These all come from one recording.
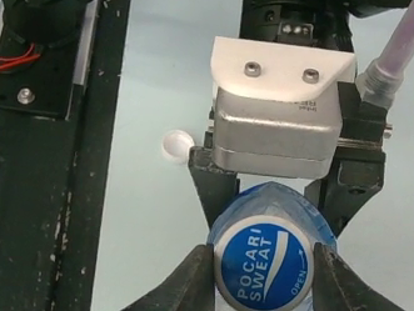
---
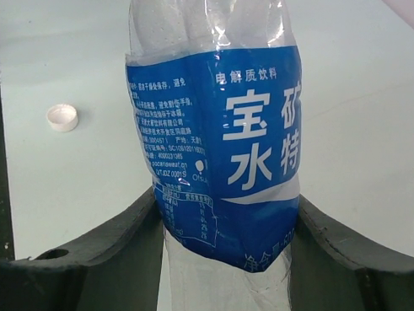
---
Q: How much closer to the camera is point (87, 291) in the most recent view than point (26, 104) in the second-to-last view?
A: 40.9 cm
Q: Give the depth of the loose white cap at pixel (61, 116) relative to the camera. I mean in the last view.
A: 38.2 cm
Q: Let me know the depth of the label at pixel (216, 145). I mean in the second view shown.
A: 8.8 cm
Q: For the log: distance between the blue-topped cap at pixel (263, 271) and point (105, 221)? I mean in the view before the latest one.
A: 32.8 cm
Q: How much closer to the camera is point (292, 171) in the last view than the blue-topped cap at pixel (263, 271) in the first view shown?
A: 3.2 cm
